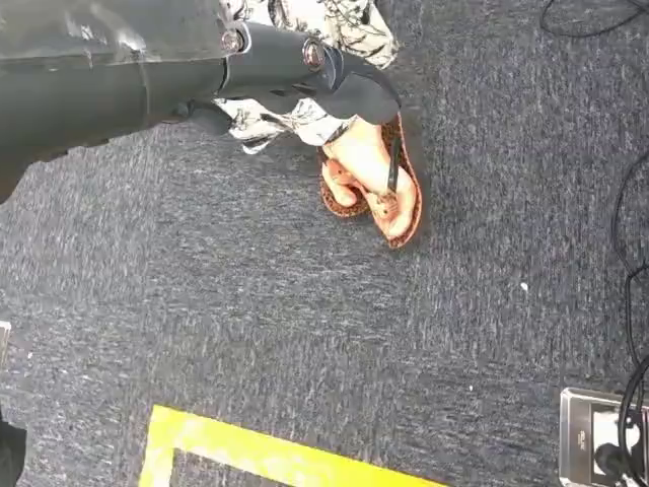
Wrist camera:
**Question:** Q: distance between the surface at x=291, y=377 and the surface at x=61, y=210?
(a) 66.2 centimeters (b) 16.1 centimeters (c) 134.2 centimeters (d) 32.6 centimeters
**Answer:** (a)

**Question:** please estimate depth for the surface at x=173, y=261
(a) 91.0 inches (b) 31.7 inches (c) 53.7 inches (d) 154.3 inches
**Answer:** (b)

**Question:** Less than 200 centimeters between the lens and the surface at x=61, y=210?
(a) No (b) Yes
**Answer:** (b)

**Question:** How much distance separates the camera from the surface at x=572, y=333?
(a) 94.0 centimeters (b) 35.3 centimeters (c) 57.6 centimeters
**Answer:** (c)

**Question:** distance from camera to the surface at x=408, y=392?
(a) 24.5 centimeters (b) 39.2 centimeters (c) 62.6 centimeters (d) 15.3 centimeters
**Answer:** (c)

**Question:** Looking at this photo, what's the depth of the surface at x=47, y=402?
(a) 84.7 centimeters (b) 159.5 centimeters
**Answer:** (a)

